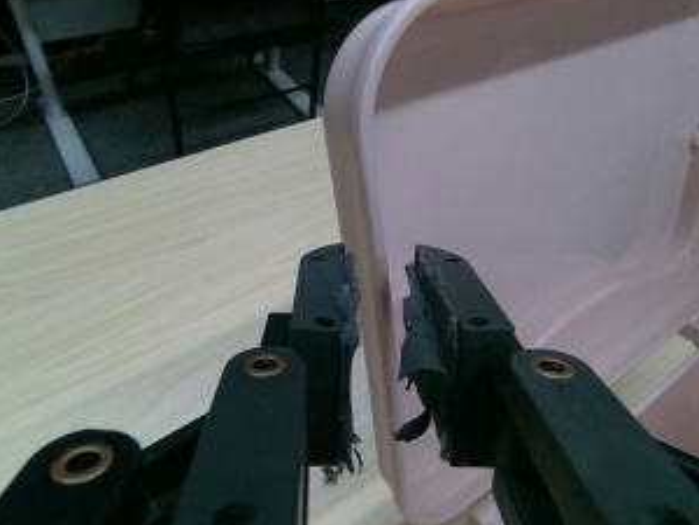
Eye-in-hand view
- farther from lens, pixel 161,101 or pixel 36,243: pixel 161,101
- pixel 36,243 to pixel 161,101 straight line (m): 1.45
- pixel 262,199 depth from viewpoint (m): 0.47
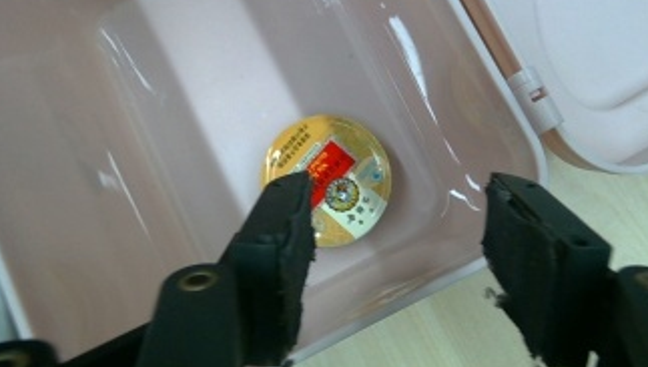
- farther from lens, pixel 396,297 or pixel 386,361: pixel 386,361
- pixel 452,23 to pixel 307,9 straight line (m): 0.15
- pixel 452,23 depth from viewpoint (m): 0.13
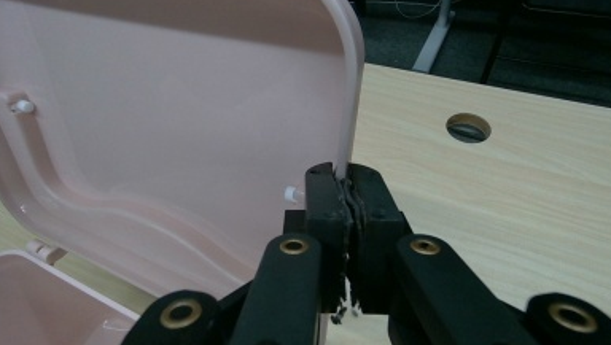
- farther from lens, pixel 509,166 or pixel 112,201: pixel 509,166
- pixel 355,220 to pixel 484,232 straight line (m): 0.29
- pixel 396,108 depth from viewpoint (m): 0.43
